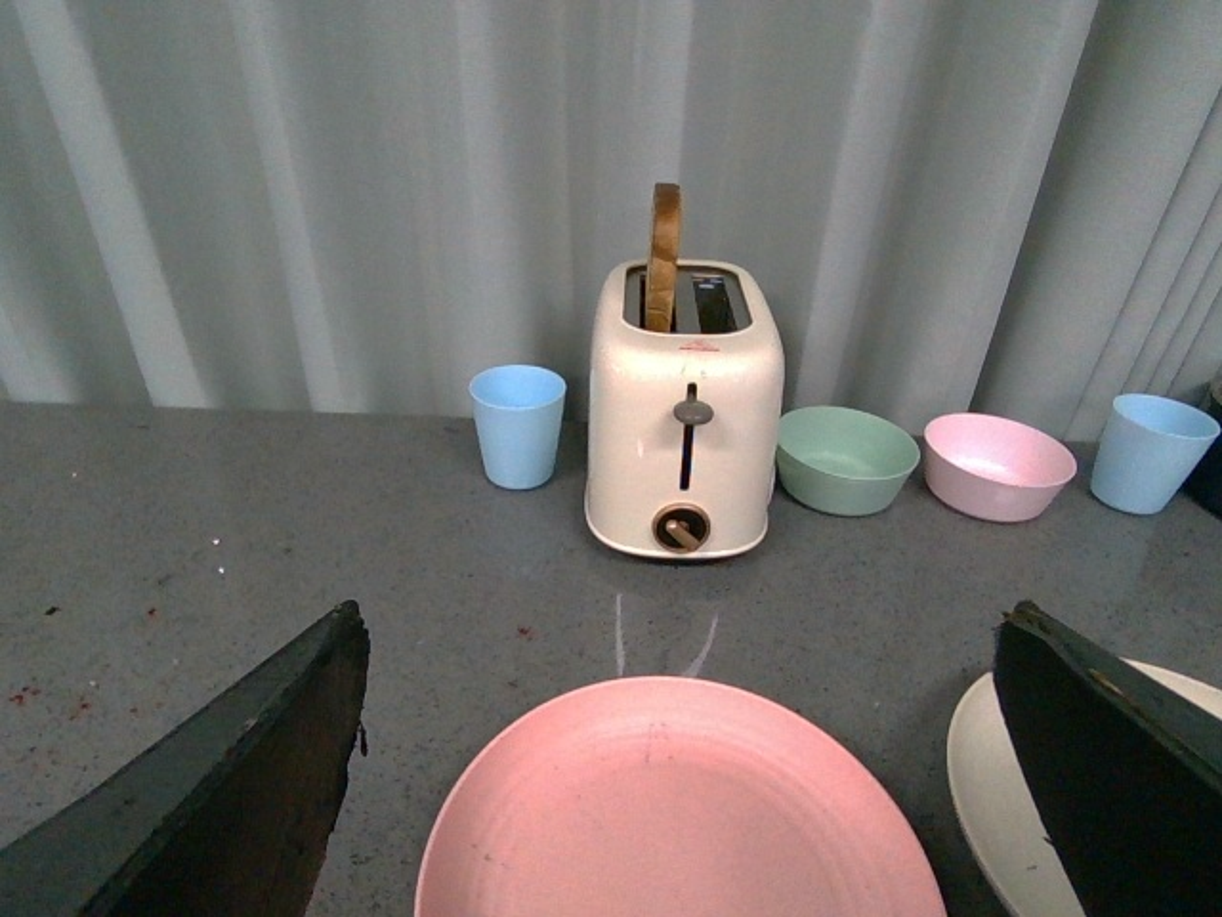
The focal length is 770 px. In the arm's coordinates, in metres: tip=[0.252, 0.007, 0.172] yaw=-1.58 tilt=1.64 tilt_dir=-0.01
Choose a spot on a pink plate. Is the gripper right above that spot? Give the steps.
Pink plate: at (678, 812)
Going straight down, the gripper lands: below the picture
Gap right in the picture ~ 0.033 m
Gap up in the picture ~ 0.191 m
Picture right, in the arm's axes = (cos(yaw), sin(yaw)) = (cos(-1.58), sin(-1.58)) = (-0.009, -1.000)
Picture up, in the arm's axes = (-sin(yaw), cos(yaw)) = (1.000, -0.009)
Move = gap right * picture right + gap up * picture up = 0.033 * (-0.009, -1.000) + 0.191 * (1.000, -0.009) = (0.191, -0.035) m
Goal = tip + move = (0.252, 0.007) + (0.191, -0.035) = (0.443, -0.028) m
Distance to move = sqrt(0.191**2 + (-0.035)**2) = 0.194 m
Lined up (within 0.02 m)? 0.194 >= 0.02, so no
